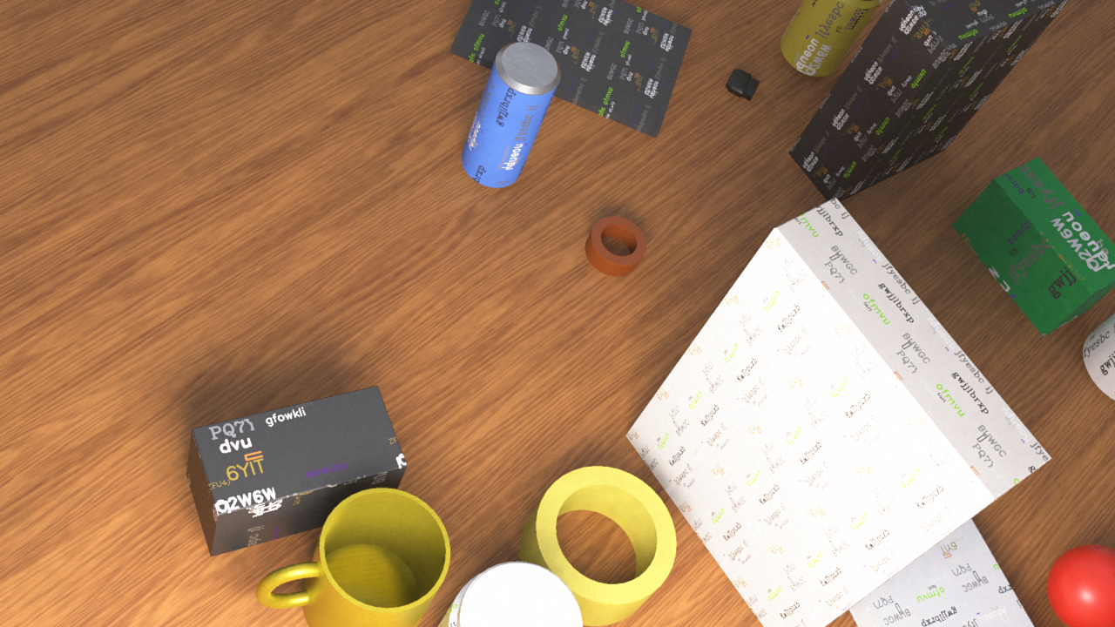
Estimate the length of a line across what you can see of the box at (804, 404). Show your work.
Physical size ≈ 20.5 cm
Opposite edges: (724, 297), (918, 556)
Apparent size = √((918 − 724)² + (556 − 297)²) = 324 px
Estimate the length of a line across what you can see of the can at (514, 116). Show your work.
Physical size ≈ 5.1 cm
Opposite edges: (479, 104), (540, 126)
Apparent size = √((540 − 479)² + (126 − 104)²) = 65 px
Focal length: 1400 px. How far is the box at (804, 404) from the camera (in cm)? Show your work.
Depth = focal length × physical size ÷ apparent size = 1400 × 20.5 ÷ 324 = 88.6 cm
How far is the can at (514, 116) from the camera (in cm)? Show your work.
Depth = focal length × physical size ÷ apparent size = 1400 × 5.1 ÷ 65 = 109.8 cm
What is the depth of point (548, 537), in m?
0.99
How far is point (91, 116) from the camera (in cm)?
111.7
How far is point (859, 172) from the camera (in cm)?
124.5
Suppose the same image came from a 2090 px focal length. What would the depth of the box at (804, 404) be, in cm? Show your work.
Depth = focal length × physical size ÷ apparent size = 2090 × 20.5 ÷ 324 = 132.2 cm
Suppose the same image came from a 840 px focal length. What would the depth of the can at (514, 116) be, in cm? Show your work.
Depth = focal length × physical size ÷ apparent size = 840 × 5.1 ÷ 65 = 65.9 cm
